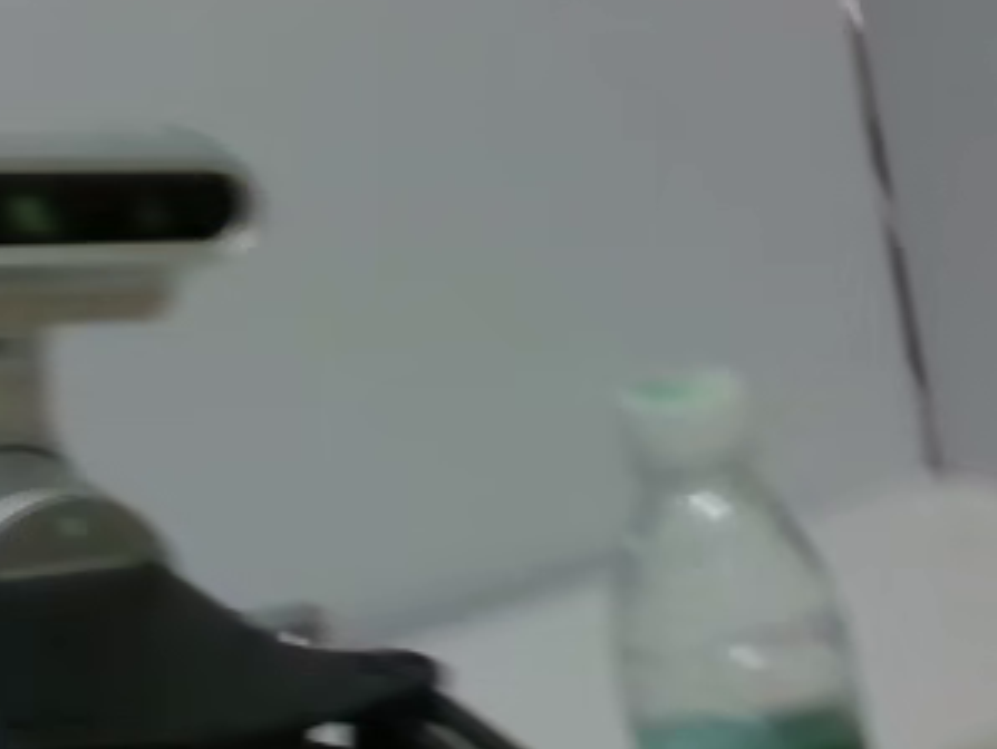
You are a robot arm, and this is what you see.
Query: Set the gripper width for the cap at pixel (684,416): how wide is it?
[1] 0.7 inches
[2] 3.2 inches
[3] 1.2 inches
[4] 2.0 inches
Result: 3
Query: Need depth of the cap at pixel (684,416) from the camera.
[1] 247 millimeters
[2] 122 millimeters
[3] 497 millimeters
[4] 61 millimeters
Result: 3
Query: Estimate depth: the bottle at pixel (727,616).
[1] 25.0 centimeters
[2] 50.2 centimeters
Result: 2
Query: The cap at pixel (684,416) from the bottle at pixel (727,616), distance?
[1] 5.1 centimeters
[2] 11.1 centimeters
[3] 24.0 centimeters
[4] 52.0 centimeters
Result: 1
